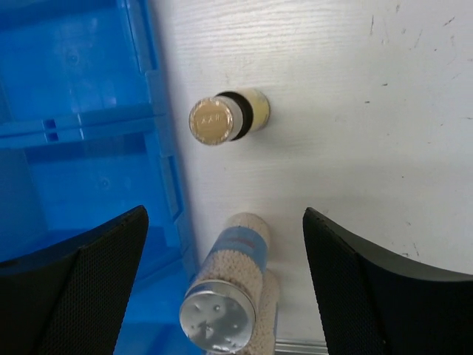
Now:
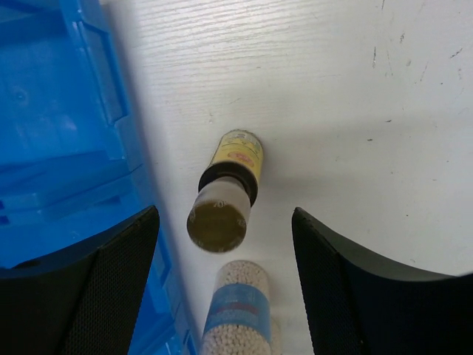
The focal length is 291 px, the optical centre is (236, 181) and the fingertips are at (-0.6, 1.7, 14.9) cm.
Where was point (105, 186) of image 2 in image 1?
[133, 121]
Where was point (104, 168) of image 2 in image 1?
[134, 107]
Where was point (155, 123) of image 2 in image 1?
[179, 83]
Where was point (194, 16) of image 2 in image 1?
out of view
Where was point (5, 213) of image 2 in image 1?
[56, 130]
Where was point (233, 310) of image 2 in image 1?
[233, 241]
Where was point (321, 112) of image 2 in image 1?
[322, 75]
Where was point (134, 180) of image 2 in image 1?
[157, 124]
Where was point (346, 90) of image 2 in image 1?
[346, 55]
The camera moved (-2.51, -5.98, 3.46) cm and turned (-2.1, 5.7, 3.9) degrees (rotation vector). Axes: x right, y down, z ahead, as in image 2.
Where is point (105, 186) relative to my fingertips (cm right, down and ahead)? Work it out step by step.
Same point in image 1: (133, 121)
Lens distortion: small
Without the rotation = (133, 121) rotated by (2.1, -5.7, -3.9) degrees = (94, 116)
Parallax in y = 116 - 186 = -70 px
Pixels from centre = 116 - 181 = -65 px
Depth = (focal length * move down - pixels from centre * move ahead) / parallax = (291 * (-5.98) - (-65) * 3.46) / (-70) = (-1740.18 - (-224.9)) / (-70) = -1515.28 / (-70) = 21.6 cm
Right of the camera = (x - centre x) * depth / focal length = (105 - 236) * 21.6 / 291 = -9.7 cm
Down from the camera = (y - centre y) * depth / focal length = (186 - 181) * 21.6 / 291 = 0.4 cm
From the fingertips = (right, down, depth) - fingertips = (-9.7, 0.4, 21.6) - (-0.6, 1.7, 14.9) = (-9.1, -1.3, 6.7) cm
Would the fingertips close on that exact spot? no
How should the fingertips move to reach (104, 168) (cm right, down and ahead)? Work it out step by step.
Same point in image 1: (134, 107)
Lens distortion: small
Without the rotation = (134, 107) rotated by (2.1, -5.7, -3.9) degrees = (93, 101)
Parallax in y = 101 - 168 = -67 px
Pixels from centre = 101 - 181 = -80 px
Depth = (focal length * move down - pixels from centre * move ahead) / parallax = (291 * (-5.98) - (-80) * 3.46) / (-67) = (-1740.18 - (-276.8)) / (-67) = -1463.38 / (-67) = 21.8 cm
Right of the camera = (x - centre x) * depth / focal length = (104 - 236) * 21.8 / 291 = -9.9 cm
Down from the camera = (y - centre y) * depth / focal length = (168 - 181) * 21.8 / 291 = -1.0 cm
From the fingertips = (right, down, depth) - fingertips = (-9.9, -1.0, 21.8) - (-0.6, 1.7, 14.9) = (-9.3, -2.7, 6.9) cm
Would the fingertips close on that exact spot? no
